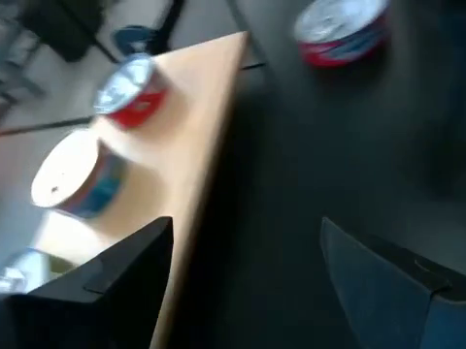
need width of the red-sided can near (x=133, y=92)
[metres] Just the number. 0.072
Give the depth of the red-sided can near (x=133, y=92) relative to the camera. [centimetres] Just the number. 32.6
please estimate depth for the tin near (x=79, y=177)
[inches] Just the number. 11.1
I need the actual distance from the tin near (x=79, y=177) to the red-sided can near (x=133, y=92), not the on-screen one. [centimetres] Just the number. 10.6
